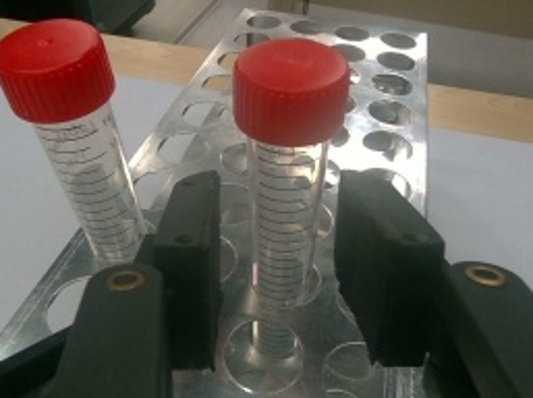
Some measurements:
Edge to edge, the red cap @ x=50, y=61 spans 2.0 centimeters.
The z-distance from the camera to the red cap @ x=50, y=61 is 8.1 centimeters.
